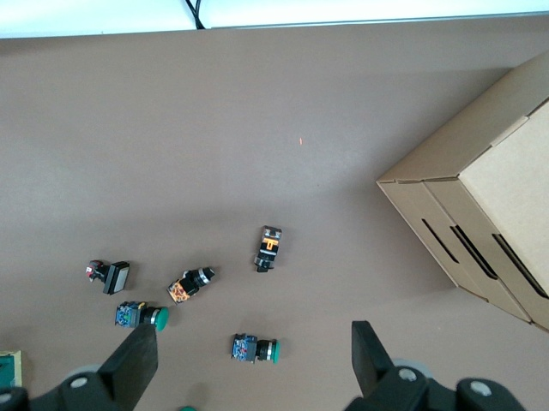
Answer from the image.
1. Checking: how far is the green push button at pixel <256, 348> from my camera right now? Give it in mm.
The depth is 553 millimetres.
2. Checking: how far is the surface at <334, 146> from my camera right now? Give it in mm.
The depth is 564 millimetres.
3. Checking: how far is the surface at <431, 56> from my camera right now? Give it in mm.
The depth is 561 millimetres.
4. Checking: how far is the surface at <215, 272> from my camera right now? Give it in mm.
The depth is 570 millimetres.
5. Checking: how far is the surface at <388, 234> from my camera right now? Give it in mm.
The depth is 576 millimetres.
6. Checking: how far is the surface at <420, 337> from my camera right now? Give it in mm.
The depth is 588 millimetres.
